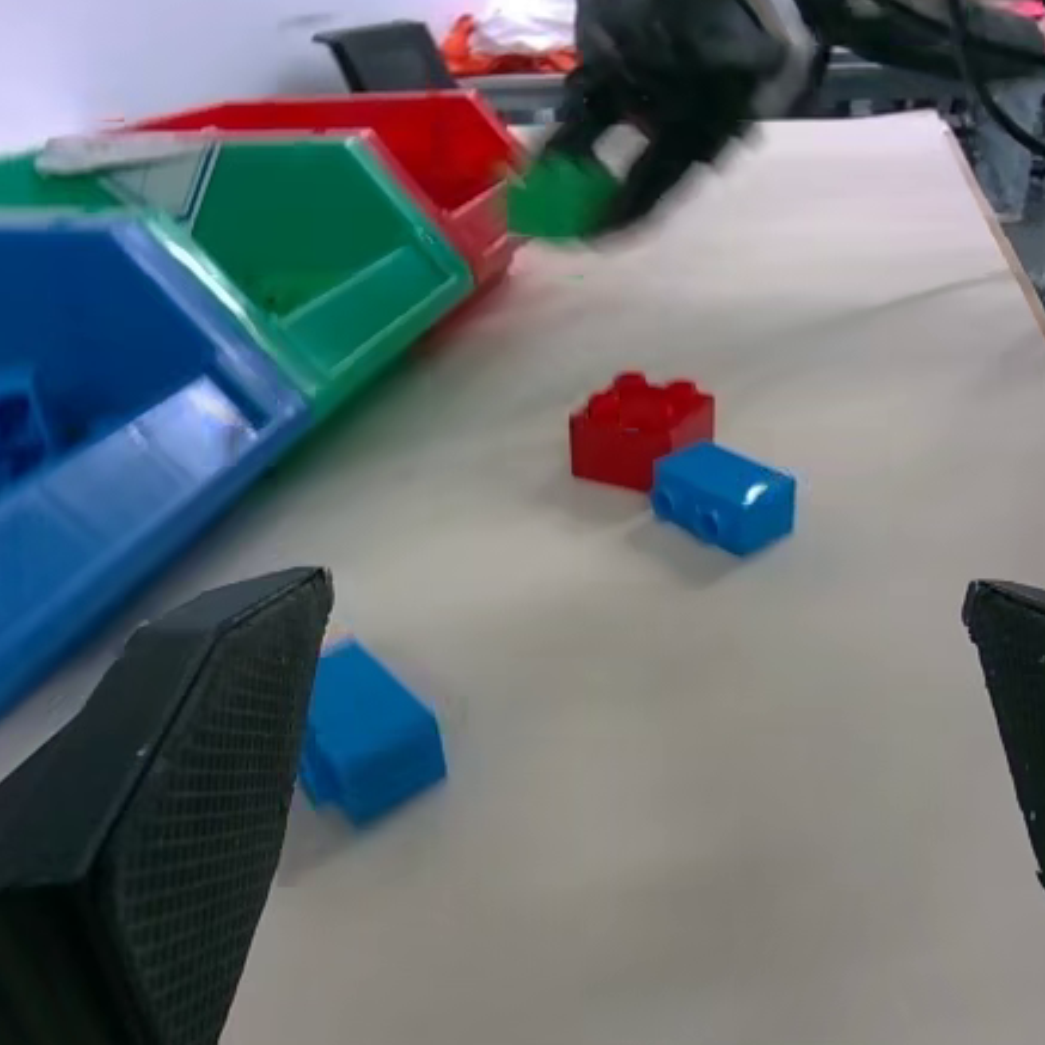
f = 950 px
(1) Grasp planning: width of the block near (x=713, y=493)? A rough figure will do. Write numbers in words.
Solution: twenty-four millimetres
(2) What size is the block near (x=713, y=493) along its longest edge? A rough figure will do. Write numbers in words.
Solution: thirty-eight millimetres
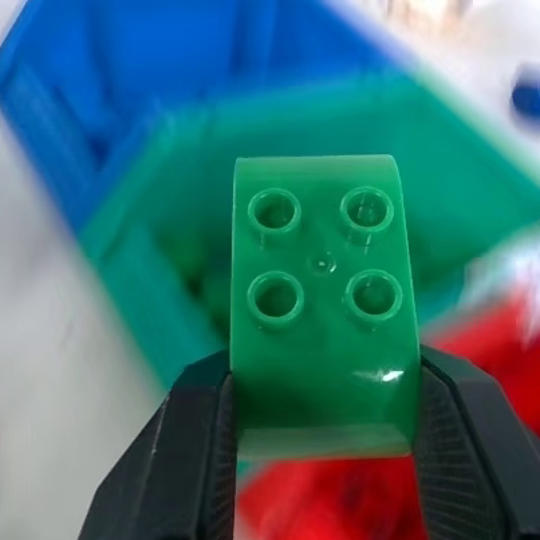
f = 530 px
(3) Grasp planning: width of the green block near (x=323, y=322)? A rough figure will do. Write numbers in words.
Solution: thirty millimetres
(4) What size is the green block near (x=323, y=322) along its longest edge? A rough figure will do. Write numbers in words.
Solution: fifty-four millimetres
